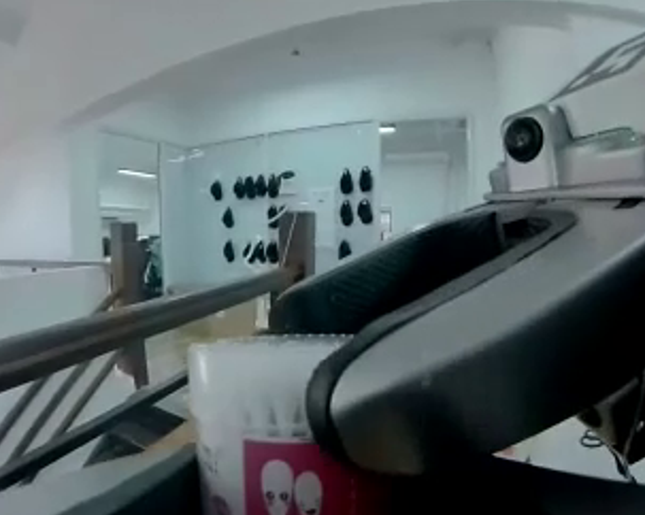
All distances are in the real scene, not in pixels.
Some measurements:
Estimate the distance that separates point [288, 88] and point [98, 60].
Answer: About 79.6 inches
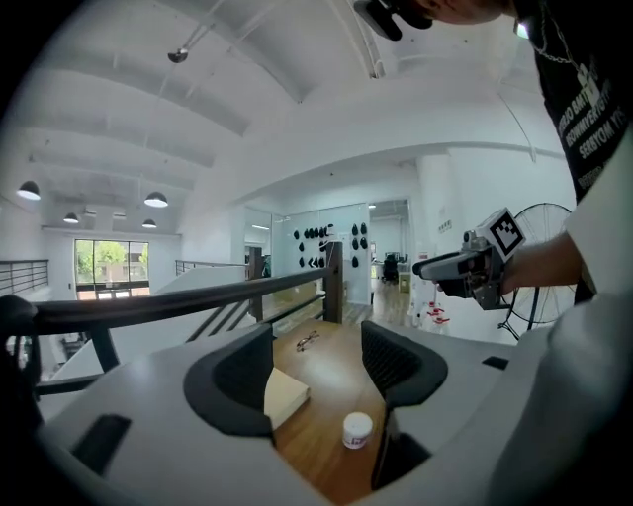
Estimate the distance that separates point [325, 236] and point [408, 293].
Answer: About 112.9 inches
